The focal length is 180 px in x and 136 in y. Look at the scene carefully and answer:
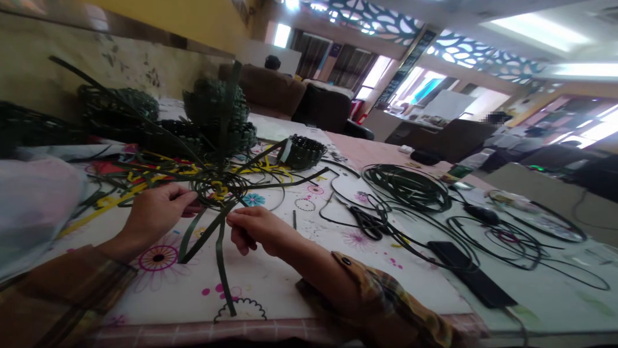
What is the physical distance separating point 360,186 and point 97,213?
68.9 centimetres

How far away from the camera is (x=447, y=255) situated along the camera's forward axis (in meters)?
0.461

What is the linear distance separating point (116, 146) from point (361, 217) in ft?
2.157

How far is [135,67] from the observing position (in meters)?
0.660

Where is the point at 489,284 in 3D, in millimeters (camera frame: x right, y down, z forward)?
(369, 308, 421)

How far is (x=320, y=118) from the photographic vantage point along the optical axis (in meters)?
1.755

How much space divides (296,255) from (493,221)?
835mm

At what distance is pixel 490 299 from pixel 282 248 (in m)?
0.458

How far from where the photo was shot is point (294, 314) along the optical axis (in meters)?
0.222

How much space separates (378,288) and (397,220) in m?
0.356

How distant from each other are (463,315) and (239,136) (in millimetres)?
712

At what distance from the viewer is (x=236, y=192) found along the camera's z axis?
304 millimetres

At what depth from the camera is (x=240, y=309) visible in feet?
0.662

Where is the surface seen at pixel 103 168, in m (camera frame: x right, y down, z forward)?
(-0.473, -0.022, 0.336)

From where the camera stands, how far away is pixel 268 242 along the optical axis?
0.720 feet

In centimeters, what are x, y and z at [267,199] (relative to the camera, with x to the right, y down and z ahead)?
(-10.4, 8.6, 43.4)

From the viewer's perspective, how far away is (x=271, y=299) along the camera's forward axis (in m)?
0.227

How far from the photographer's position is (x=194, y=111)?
18.04 inches
